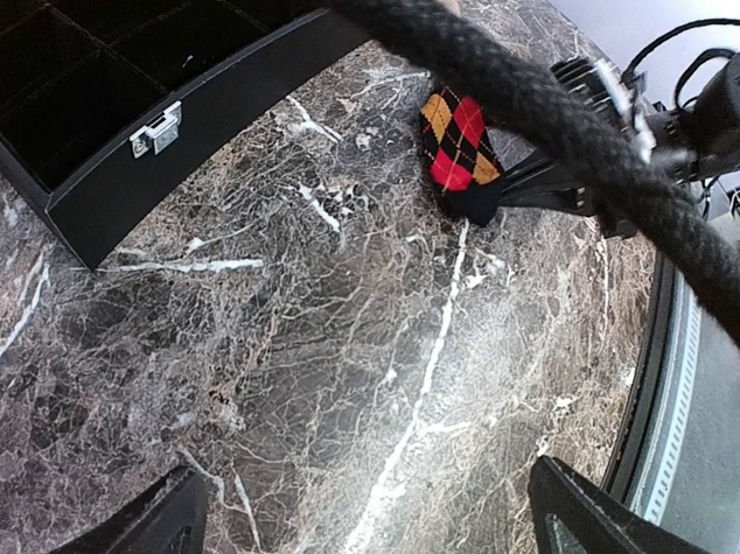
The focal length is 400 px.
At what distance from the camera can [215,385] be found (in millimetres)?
197

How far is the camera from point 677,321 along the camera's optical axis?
1.250ft

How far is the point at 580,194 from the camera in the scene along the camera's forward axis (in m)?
0.255

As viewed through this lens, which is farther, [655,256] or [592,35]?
[592,35]

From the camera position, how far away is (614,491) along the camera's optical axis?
0.273 metres

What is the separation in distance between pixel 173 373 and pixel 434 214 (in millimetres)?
205

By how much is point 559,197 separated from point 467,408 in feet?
0.556

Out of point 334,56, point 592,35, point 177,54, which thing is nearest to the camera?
point 177,54

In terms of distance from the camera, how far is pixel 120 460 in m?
0.165

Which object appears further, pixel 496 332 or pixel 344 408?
pixel 496 332

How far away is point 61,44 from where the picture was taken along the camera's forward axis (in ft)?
0.572

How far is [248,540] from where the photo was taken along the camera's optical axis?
6.90 inches

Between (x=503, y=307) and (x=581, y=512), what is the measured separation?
228 millimetres

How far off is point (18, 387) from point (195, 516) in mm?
161

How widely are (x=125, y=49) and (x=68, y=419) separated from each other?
0.710 feet

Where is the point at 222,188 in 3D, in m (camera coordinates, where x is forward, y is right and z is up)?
(0.234, -0.092, 0.055)

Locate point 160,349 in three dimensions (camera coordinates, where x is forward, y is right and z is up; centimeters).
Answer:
(19.2, -11.2, -3.9)

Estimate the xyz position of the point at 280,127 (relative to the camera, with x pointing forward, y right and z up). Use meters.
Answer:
(0.264, -0.062, 0.105)

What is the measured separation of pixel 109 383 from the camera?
0.175m

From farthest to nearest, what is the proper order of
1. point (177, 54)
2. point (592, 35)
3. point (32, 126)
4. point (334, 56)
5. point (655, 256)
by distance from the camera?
point (592, 35) → point (655, 256) → point (334, 56) → point (177, 54) → point (32, 126)

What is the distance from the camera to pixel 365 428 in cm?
22.0

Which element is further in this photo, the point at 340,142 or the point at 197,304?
the point at 340,142

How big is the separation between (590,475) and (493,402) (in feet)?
0.411
